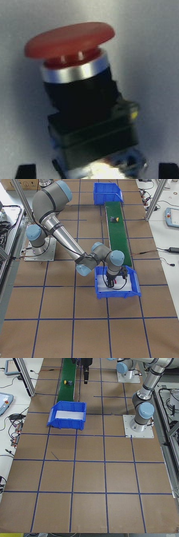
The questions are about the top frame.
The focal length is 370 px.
1. How far from the camera would you say the red button near (x=80, y=98) is? Roughly is fine. Reply in plain English.
Estimated at 157 mm.
2. How far from the camera would you say the spot at pixel (x=175, y=95) is? Roughly is fine. Reply in plain English.
Estimated at 192 mm.
3. How far from the camera would you say the spot at pixel (x=121, y=9) is? Roughly is fine. Reply in plain English.
Estimated at 176 mm.
4. How far from the camera would you say the spot at pixel (x=20, y=26) is? Roughly is fine. Reply in plain English.
Estimated at 173 mm.
5. How far from the camera would you say the spot at pixel (x=79, y=18) is? Roughly is fine. Reply in plain English.
Estimated at 176 mm.
